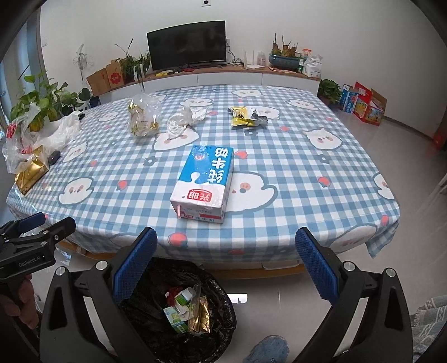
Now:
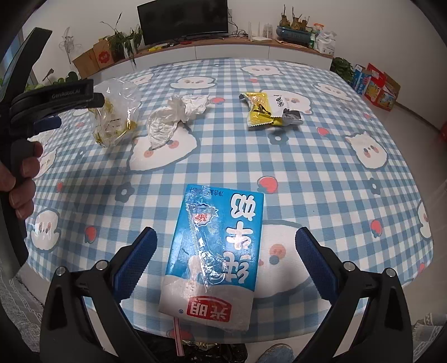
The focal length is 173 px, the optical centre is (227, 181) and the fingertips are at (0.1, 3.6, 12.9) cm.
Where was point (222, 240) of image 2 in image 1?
[209, 165]
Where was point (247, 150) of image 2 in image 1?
[229, 138]
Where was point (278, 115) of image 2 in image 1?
[250, 119]
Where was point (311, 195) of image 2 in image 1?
[269, 160]
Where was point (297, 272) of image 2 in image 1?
[258, 198]
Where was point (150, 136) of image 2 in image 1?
[169, 131]
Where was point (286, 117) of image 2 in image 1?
[256, 119]
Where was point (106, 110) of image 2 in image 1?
[140, 112]
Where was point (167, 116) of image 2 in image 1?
[180, 120]
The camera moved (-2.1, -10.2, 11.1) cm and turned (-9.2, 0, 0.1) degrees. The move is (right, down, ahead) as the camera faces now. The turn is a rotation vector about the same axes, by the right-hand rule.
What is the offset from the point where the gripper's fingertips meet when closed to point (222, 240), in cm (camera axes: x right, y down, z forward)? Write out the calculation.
Match in image 1: (209, 165)
Lens distortion: small
Without the rotation = (209, 165) rotated by (9.2, 0, -0.1) degrees = (208, 136)
Parallax in y = 136 - 240 = -104 px
Pixels from centre = 136 - 181 = -45 px
Depth = (focal length * move down - pixels from centre * move ahead) / parallax = (173 * (-10.2) - (-45) * 11.1) / (-104) = (-1764.6 - (-499.5)) / (-104) = -1265.1 / (-104) = 12.2 cm
Right of the camera ≈ -0.4 cm
Down from the camera ≈ 4.3 cm
From the fingertips = (right, down, depth) - fingertips = (-0.4, 4.3, 12.2) - (0.1, 3.6, 12.9) = (-0.5, 0.7, -0.7) cm
If I closed now, would that point be between the fingertips? yes
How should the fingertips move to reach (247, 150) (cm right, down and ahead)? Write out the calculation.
Match in image 1: (229, 138)
Lens distortion: small
Without the rotation = (229, 138) rotated by (9.2, 0, -0.1) degrees = (229, 107)
Parallax in y = 107 - 150 = -43 px
Pixels from centre = 107 - 181 = -74 px
Depth = (focal length * move down - pixels from centre * move ahead) / parallax = (173 * (-10.2) - (-74) * 11.1) / (-43) = (-1764.6 - (-821.4)) / (-43) = -943.2 / (-43) = 21.9 cm
Right of the camera ≈ 2.5 cm
Down from the camera ≈ -4.1 cm
From the fingertips = (right, down, depth) - fingertips = (2.5, -4.1, 21.9) - (0.1, 3.6, 12.9) = (2.4, -7.7, 9.0) cm
If I closed now, would that point be between the fingertips? no
